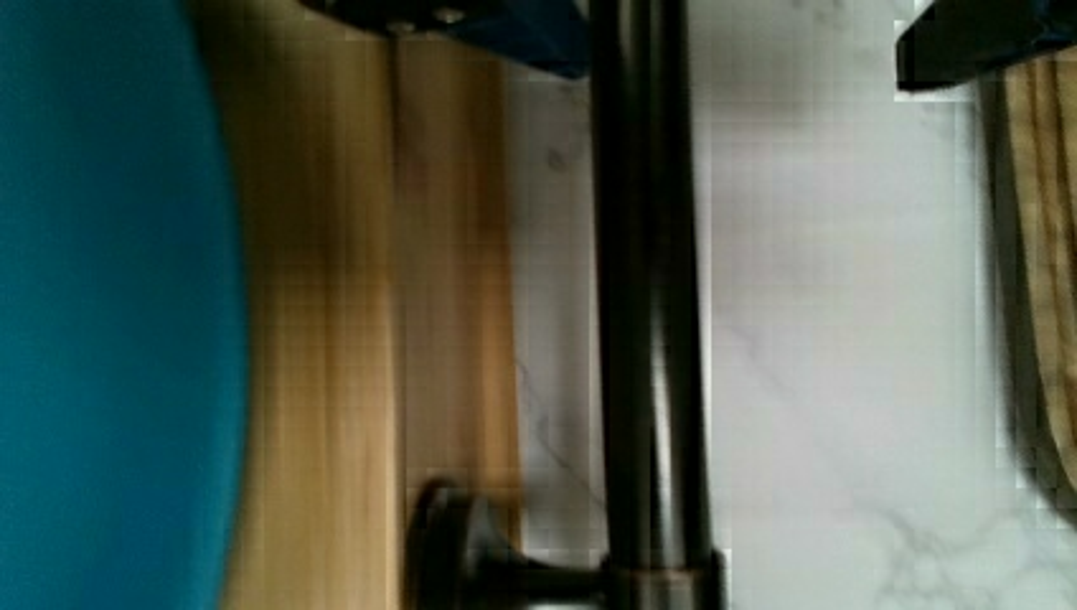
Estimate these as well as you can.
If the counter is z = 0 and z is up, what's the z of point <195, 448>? 15 centimetres
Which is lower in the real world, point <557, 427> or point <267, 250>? Point <557, 427>
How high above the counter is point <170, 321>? 14 centimetres
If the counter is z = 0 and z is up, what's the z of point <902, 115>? 0 centimetres
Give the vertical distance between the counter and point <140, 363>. 14 centimetres
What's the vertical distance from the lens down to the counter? 25 centimetres
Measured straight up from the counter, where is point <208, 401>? 15 centimetres
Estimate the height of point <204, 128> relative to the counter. 15 centimetres
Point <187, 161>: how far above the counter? 15 centimetres
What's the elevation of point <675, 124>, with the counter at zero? 9 centimetres
